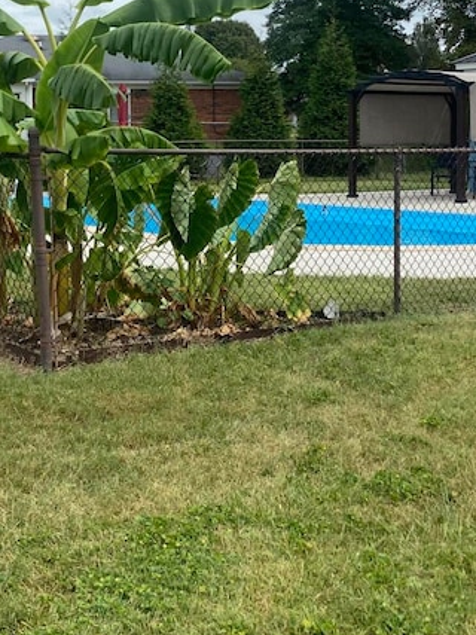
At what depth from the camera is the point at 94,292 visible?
654 centimetres

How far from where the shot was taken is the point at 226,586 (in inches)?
118

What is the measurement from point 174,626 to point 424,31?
42932 mm

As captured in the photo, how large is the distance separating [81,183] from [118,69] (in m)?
30.7

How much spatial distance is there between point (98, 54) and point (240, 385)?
2679 millimetres

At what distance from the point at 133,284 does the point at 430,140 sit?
17.1 meters

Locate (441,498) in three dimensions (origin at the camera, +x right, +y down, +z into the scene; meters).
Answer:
(0.79, 0.70, 3.73)

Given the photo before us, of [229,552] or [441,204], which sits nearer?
[229,552]

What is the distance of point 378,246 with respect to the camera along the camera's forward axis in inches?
502

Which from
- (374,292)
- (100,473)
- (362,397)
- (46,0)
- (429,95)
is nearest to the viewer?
(100,473)

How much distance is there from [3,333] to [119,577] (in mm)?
3624

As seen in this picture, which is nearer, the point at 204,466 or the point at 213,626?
the point at 213,626

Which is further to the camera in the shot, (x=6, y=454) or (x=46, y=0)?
(x=46, y=0)

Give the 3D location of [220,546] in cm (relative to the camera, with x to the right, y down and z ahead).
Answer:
(-6, 79, 327)

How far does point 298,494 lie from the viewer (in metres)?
3.73

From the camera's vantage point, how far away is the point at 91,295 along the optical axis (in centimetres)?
652

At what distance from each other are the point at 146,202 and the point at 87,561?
11.8 feet

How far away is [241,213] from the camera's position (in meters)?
6.55

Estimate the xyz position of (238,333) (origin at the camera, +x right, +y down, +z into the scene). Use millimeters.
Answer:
(1, 109, 6517)

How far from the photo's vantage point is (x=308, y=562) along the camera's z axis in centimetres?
315

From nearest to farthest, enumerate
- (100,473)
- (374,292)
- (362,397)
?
(100,473)
(362,397)
(374,292)

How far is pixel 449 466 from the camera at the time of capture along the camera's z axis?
13.3ft

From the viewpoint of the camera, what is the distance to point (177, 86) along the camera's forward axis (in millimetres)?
26032
